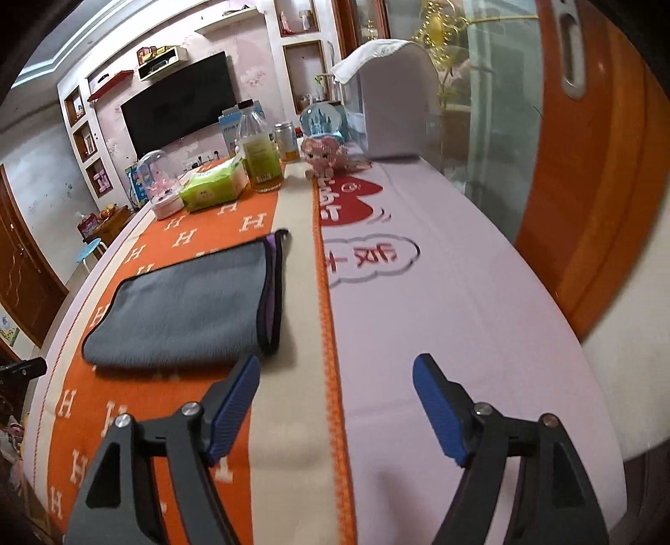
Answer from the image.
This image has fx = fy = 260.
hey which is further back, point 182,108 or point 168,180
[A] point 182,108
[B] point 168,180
A

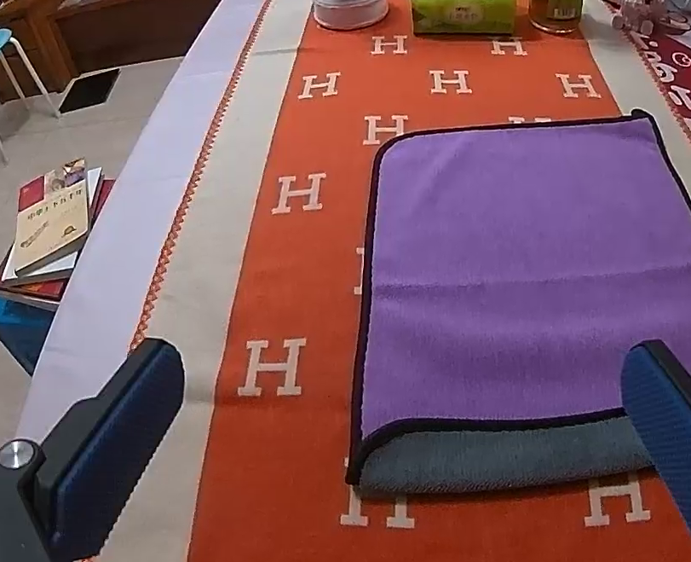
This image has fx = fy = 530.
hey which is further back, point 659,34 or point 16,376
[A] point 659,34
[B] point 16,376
B

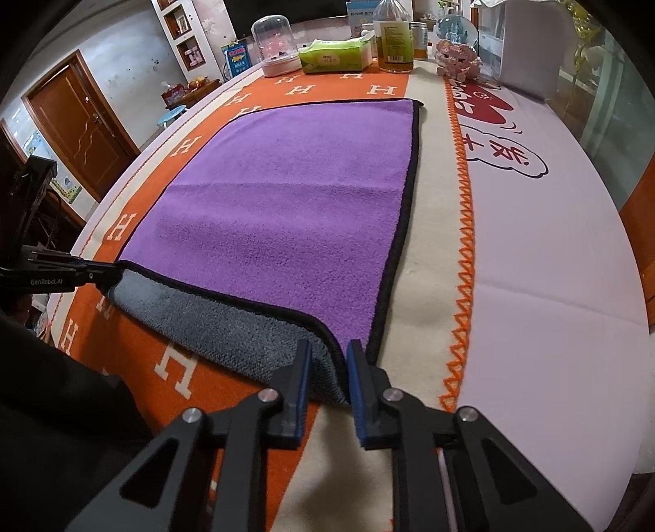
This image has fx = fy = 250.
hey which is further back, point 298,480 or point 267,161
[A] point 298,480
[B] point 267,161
B

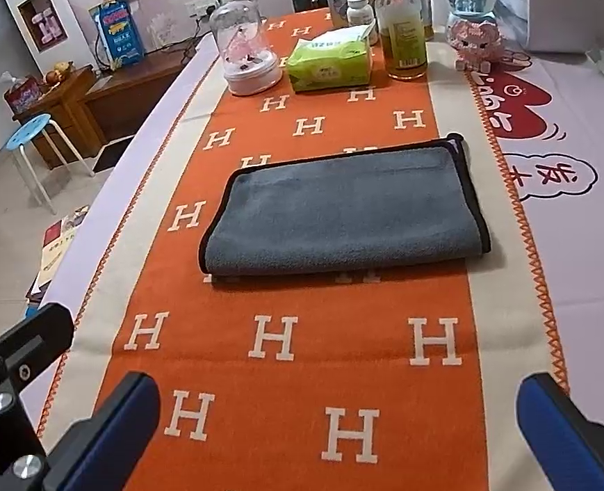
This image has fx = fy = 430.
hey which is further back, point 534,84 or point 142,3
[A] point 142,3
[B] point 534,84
A

